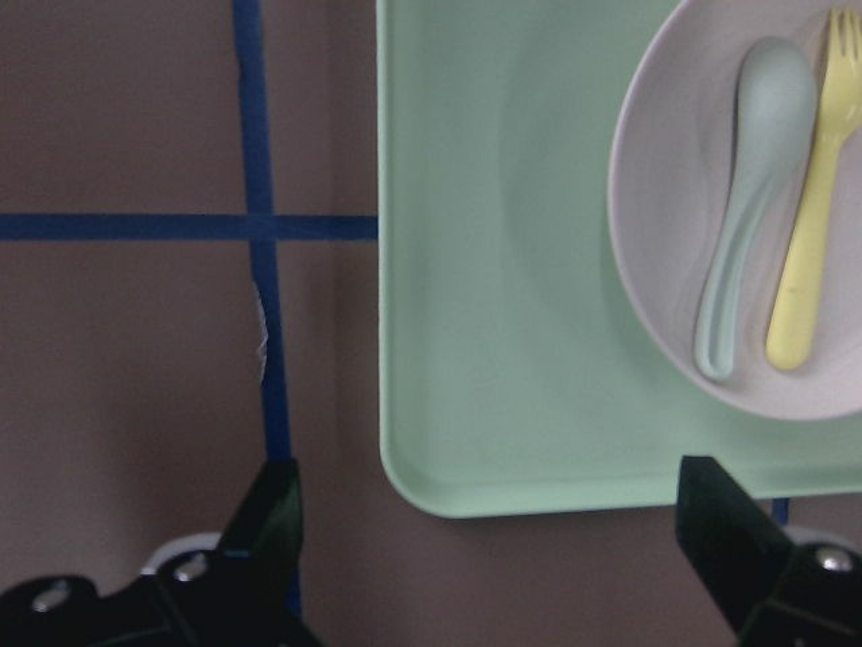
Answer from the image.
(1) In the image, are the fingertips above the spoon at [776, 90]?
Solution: No
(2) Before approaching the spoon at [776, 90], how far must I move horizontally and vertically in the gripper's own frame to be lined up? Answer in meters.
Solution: right by 0.11 / up by 0.11
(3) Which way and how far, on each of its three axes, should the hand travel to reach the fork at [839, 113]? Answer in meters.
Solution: right by 0.14 / up by 0.10 / forward by 0.12
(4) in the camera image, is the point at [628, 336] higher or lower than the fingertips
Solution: Higher
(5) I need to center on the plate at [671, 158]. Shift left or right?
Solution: right
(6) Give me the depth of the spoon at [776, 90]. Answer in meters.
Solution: 0.24
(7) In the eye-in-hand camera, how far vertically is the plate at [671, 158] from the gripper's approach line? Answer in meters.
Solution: up by 0.08
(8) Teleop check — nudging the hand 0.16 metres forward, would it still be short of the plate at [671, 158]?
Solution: No
